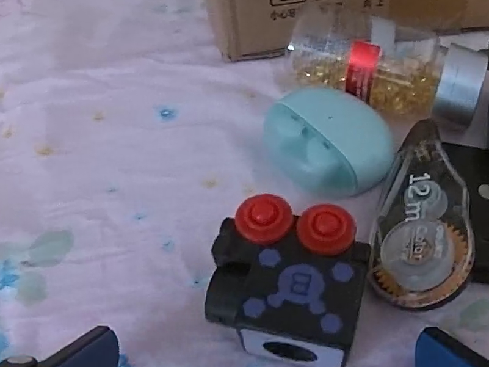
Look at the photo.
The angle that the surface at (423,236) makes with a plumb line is 80 deg.
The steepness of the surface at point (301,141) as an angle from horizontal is 24 deg.
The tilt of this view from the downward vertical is 40 deg.
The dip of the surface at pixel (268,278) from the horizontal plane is 2 deg.
